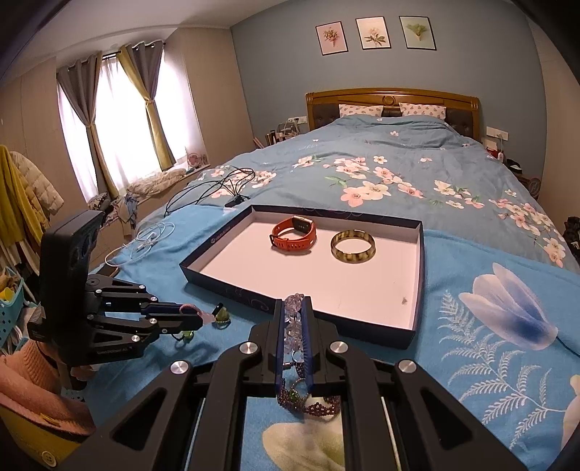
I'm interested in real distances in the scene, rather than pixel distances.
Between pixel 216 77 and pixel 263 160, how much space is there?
193.2 cm

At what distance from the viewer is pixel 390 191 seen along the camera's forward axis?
562mm

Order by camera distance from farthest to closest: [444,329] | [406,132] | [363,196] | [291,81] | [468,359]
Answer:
[291,81] > [406,132] > [363,196] > [444,329] > [468,359]

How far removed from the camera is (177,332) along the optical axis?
0.573 ft

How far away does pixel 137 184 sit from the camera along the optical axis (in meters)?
1.823

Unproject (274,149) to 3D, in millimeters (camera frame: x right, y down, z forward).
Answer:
(-111, -667, 1356)

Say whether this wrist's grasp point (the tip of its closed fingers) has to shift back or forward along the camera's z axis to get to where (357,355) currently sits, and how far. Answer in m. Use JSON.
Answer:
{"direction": "back", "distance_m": 0.057}

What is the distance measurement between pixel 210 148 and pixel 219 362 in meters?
2.720

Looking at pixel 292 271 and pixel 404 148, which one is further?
pixel 404 148

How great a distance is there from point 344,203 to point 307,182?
16.1 centimetres

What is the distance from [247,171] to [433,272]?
105.1 centimetres

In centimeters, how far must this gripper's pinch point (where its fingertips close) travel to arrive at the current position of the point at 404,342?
11.2

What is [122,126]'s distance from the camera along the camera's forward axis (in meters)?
1.605

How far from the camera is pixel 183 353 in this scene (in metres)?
0.205

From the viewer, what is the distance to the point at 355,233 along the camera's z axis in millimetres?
321

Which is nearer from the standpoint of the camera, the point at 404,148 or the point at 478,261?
the point at 478,261

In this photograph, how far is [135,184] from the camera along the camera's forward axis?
1829 millimetres

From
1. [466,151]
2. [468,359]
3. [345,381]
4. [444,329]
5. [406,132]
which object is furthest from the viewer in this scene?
[406,132]

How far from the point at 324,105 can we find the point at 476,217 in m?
2.096

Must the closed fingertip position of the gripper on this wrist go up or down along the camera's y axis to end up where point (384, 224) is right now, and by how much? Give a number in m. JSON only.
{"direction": "up", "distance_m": 0.076}

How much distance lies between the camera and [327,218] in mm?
348

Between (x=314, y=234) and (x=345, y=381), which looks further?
(x=314, y=234)

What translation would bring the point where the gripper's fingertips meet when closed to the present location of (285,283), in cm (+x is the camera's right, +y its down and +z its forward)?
(-0.8, 0.3, 14.2)

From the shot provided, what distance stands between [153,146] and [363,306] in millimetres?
2761

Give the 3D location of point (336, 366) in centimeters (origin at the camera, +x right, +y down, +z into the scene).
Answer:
(1.7, 4.3, 7.3)

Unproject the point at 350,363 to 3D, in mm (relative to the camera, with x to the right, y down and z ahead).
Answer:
(21, 39, 68)

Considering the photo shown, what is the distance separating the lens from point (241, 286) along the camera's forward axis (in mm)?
280
